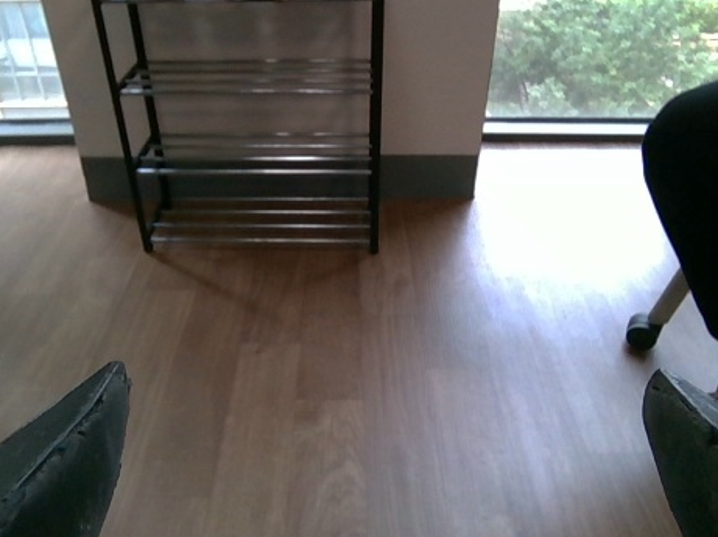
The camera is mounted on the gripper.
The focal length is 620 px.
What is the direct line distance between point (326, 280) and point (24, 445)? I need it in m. Approximately 1.162 metres.
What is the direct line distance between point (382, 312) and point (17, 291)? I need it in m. Approximately 0.715 metres.
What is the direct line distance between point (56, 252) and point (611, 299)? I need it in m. Approximately 1.133 metres.
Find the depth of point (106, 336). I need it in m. Approximately 1.090 metres.
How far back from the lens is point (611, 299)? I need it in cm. Approximately 119.7 centimetres.
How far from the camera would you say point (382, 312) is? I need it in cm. Approximately 116.7 centimetres.
